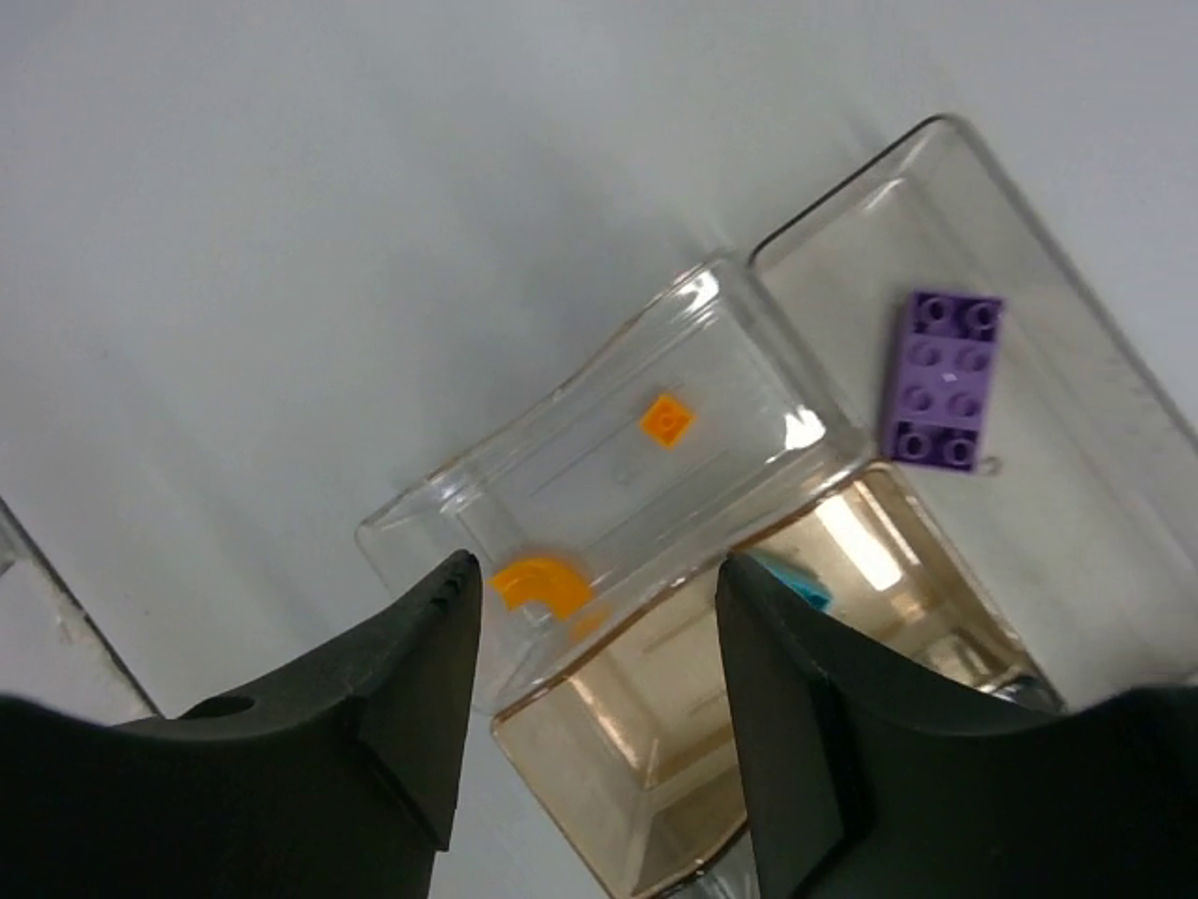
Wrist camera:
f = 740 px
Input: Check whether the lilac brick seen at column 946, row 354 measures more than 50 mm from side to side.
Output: Nope
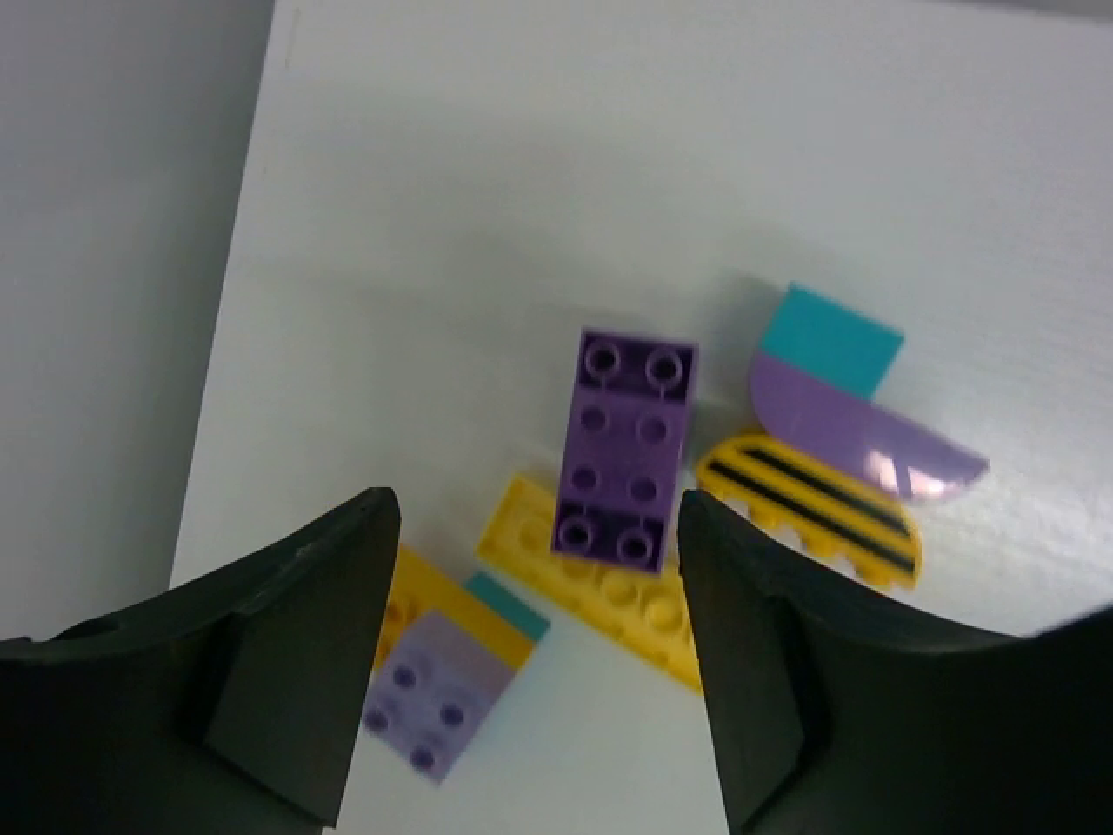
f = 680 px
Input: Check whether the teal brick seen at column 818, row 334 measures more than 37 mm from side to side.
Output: Nope
